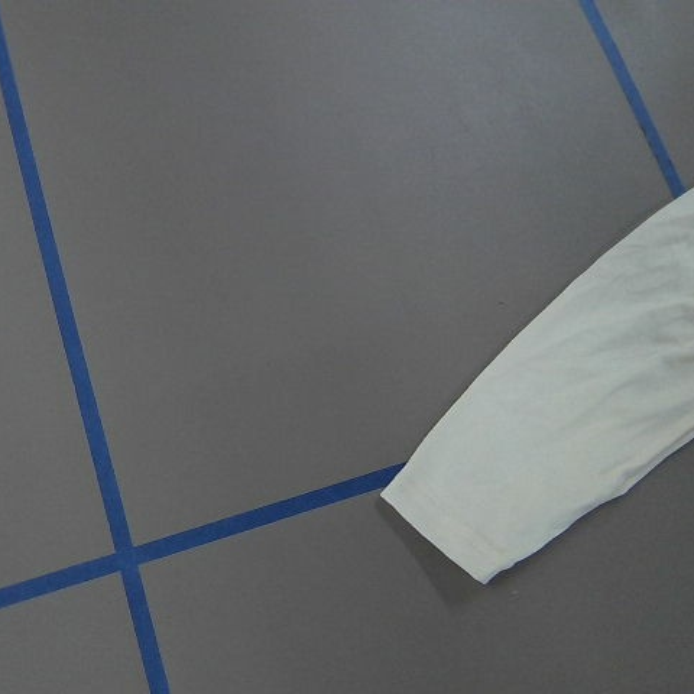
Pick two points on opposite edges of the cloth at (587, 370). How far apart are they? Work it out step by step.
Actual size ≈ 10.9 cm
Endpoints: (538, 315), (664, 456)
Size in pixels = sqrt((664 - 538)^2 + (456 - 315)^2) = 189 px
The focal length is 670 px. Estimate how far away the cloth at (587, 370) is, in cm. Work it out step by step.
Depth = focal length * actual size / size in pixels = 670 * 10.9 / 189 = 38.6 cm
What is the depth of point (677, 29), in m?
0.47
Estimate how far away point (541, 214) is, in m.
0.43
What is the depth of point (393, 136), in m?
0.44
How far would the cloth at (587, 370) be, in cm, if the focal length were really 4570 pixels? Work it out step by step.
Depth = focal length * actual size / size in pixels = 4570 * 10.9 / 189 = 263.6 cm
